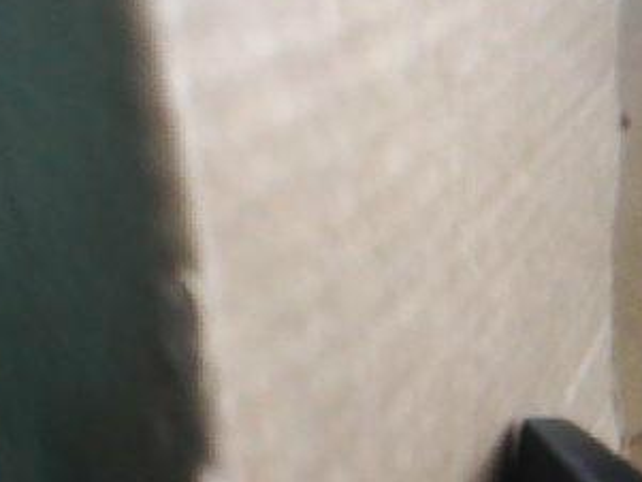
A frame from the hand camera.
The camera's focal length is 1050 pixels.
distance camera the surface at 291,86
Report lengths in cm. Digits only.
7.4

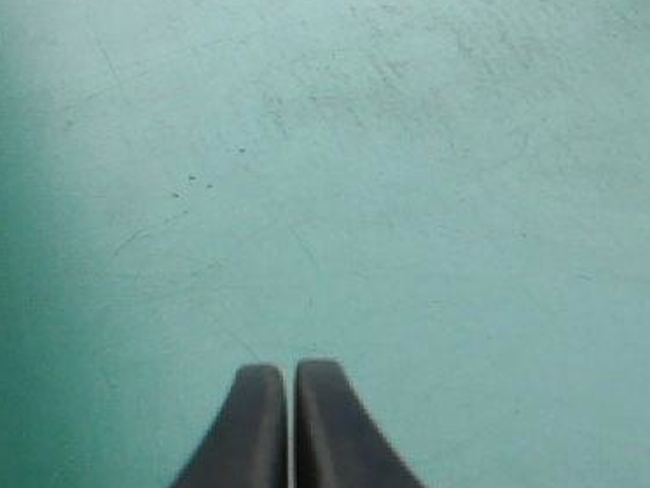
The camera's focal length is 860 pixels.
distance camera the surface at 439,163
Report lengths in cm. Digits only.
40.9

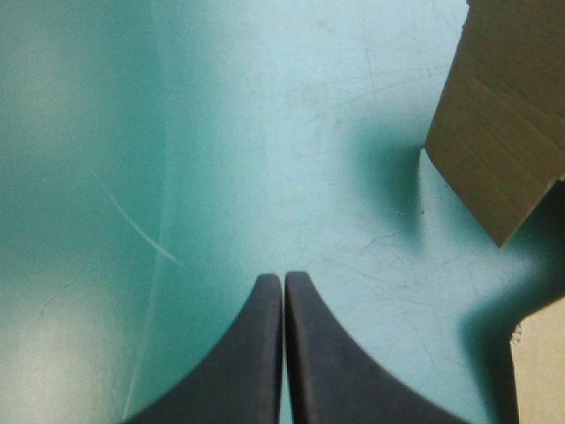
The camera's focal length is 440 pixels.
distance camera the surface at 412,364
Report lengths in cm. Digits only.
28.9

